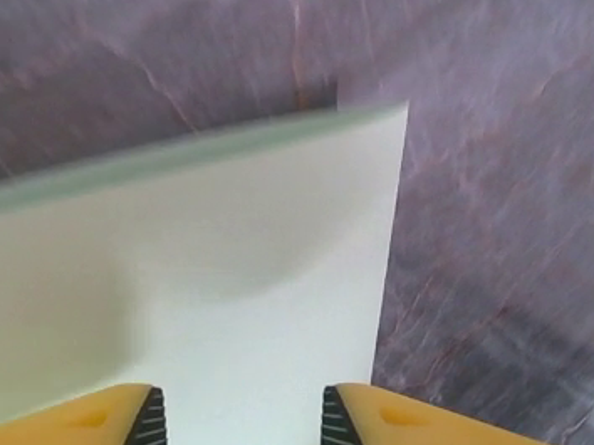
Query: Find the distance between the point at <588, 329> and the sheet near <125, 282>. Give it in millimeters. Tell me briefly.
Result: roughly 169 millimeters
Query: What is the distance between the camera and the point at <588, 329> (millimeters)? Tell me briefly.
Result: Looks like 215 millimeters.
Query: For the log: distance between the point at <86, 239> and the point at <346, 214> (millimeters)? Tell me briefly.
Result: Close to 47 millimeters.
Query: Quick one: depth of the sheet near <125, 282> (millimeters)? Tell me briefly.
Result: Estimated at 91 millimeters.
Query: Does the camera see the point at <376, 74> at a greater distance than the point at <166, 101>? Return a boolean.
Result: True
